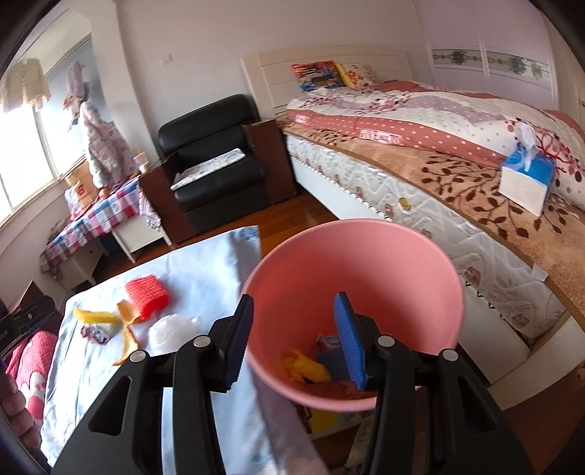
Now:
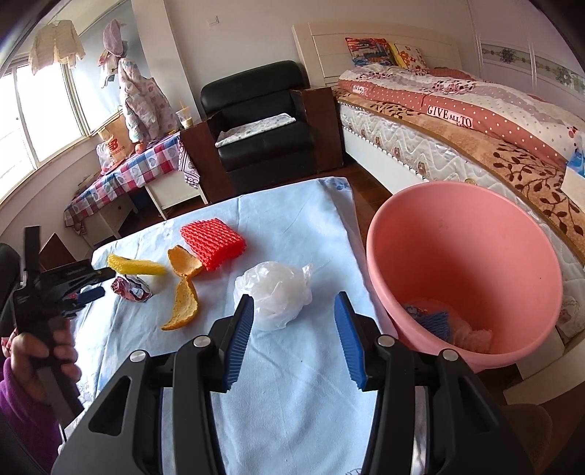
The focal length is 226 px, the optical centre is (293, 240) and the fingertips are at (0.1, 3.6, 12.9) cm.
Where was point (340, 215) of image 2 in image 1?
[240, 266]
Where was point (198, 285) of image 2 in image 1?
[138, 331]
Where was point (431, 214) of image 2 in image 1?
[332, 253]
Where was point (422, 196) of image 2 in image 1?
[320, 237]
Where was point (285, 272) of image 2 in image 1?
[179, 323]
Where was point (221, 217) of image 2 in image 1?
[156, 272]
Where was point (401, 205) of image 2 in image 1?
[295, 250]
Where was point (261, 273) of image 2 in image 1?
[162, 324]
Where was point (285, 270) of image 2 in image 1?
[180, 322]
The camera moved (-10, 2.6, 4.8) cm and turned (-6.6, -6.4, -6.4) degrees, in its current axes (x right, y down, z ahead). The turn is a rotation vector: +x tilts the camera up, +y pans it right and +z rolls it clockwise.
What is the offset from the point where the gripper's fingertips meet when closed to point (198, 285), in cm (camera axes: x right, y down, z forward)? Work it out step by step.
Same point in image 1: (138, 331)
Lens distortion: too large to triangulate
Depth ~ 25.6 cm
Right of the camera ~ -11.7 cm
Down from the camera ~ 5.5 cm
Offset = (right, down, depth) - fingertips = (-11.7, 5.5, 25.6) - (0.1, 3.6, 12.9) = (-11.8, 1.9, 12.7) cm
Between the fingers? no
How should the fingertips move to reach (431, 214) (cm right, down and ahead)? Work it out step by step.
Same point in image 1: (332, 253)
Lens distortion: too large to triangulate
Depth ~ 25.5 cm
Right of the camera ~ 18.1 cm
Down from the camera ~ -3.5 cm
Offset = (right, down, depth) - fingertips = (18.1, -3.5, 25.5) - (0.1, 3.6, 12.9) = (18.0, -7.1, 12.6) cm
Between the fingers? no
